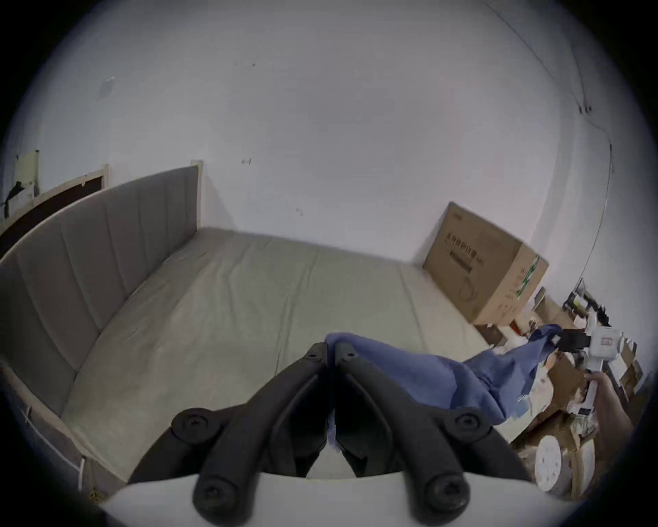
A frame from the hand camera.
Question: For this photo, is point 367,164 or point 402,212 closer to the camera?
Answer: That's point 367,164.

Question: How far is point 434,125 from me, looking through this camera in millimeters?
Answer: Approximately 835 mm.

Question: Tell me the distance between point 367,164 and point 388,270. In millimeters, please.
Answer: 608 mm or so.

Question: Report the depth value at point 388,270. In millimeters, please.
Answer: About 1094 mm.

